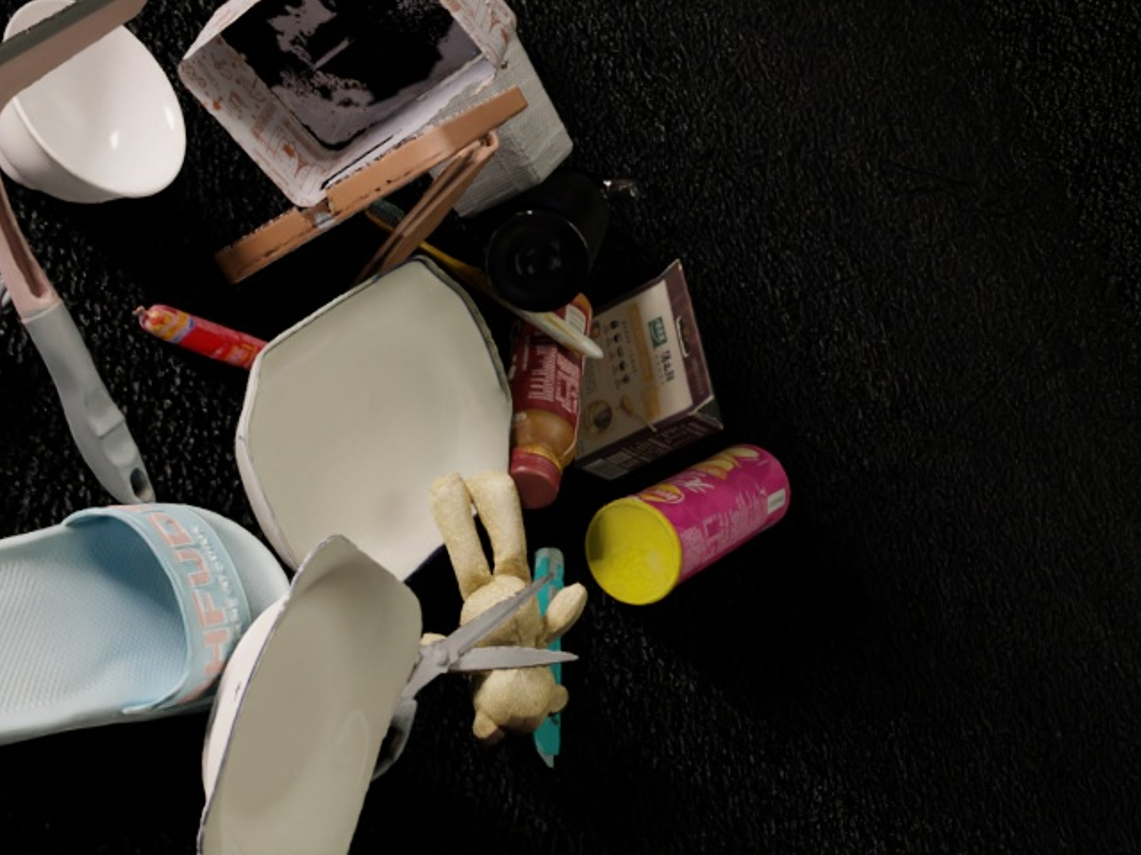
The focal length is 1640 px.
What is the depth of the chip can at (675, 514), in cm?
118.5
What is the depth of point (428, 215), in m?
1.025
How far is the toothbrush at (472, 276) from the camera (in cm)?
111.0
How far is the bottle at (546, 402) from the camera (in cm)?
111.8
